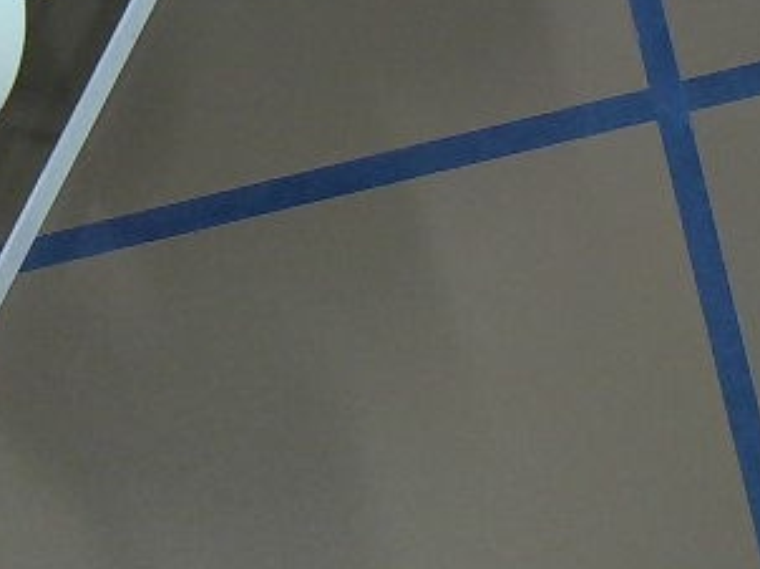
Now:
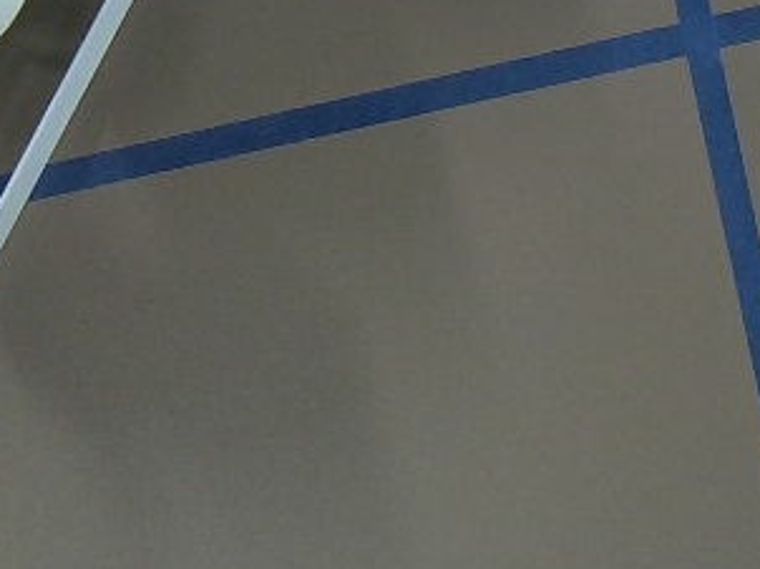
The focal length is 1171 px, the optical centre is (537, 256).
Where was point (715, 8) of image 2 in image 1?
[684, 73]
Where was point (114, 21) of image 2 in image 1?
[100, 97]
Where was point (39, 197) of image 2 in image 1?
[29, 268]
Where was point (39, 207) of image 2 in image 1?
[29, 278]
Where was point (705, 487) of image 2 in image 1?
[685, 540]
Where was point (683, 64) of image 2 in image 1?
[653, 127]
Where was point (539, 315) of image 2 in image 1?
[519, 375]
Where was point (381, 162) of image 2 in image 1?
[362, 228]
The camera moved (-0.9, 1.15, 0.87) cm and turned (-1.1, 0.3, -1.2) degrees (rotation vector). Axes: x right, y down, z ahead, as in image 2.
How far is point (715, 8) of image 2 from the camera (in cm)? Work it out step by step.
Same point in image 1: (684, 73)
Lens distortion: small
With the camera's turn undone = (684, 73) rotated by (1.1, -0.3, 1.2) degrees = (682, 53)
Disparity in y = 53 - 8 = 45 px
Pixels from centre = 53 - 256 = -203 px
Depth = (focal length * move down - pixels from centre * move ahead) / disparity = (1171 * 1.15 - (-203) * 0.87) / 45 = (1346.65 - (-176.61)) / 45 = 1523.26 / 45 = 33.9 cm
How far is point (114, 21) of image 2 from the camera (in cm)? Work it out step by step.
Same point in image 1: (100, 97)
Lens distortion: small
With the camera's turn undone = (100, 97) rotated by (1.1, -0.3, 1.2) degrees = (95, 64)
Disparity in y = 64 - 21 = 43 px
Pixels from centre = 64 - 256 = -192 px
Depth = (focal length * move down - pixels from centre * move ahead) / disparity = (1171 * 1.15 - (-192) * 0.87) / 43 = (1346.65 - (-167.04)) / 43 = 1513.69 / 43 = 35.2 cm
